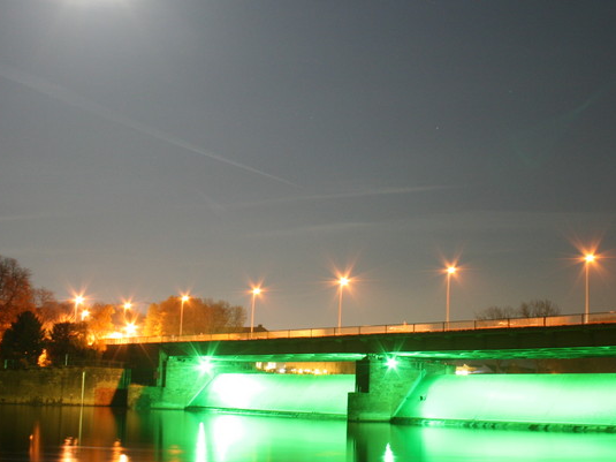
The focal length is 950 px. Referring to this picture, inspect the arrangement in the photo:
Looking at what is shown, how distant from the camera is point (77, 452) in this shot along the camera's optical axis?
42953mm

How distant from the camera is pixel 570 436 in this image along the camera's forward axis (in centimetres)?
6531

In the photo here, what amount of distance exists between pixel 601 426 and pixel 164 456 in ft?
141

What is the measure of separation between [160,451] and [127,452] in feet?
5.53

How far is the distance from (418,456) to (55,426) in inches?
1316

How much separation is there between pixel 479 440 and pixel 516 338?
1986 cm

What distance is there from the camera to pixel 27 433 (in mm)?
57881

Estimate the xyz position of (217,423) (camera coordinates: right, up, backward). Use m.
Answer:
(-7.53, -16.14, -80.88)

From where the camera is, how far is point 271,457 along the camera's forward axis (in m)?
41.3

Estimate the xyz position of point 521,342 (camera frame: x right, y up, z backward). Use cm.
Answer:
(1738, -913, -7631)

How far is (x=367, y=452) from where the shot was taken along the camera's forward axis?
153 ft

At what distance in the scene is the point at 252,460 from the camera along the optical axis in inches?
1557

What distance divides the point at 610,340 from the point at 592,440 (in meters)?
13.1

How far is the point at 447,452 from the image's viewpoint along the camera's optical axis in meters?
46.8

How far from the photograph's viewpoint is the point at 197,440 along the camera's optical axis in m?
54.0

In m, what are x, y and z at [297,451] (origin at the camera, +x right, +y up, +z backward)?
(-0.46, -10.74, -46.71)

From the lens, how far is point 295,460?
40198 millimetres
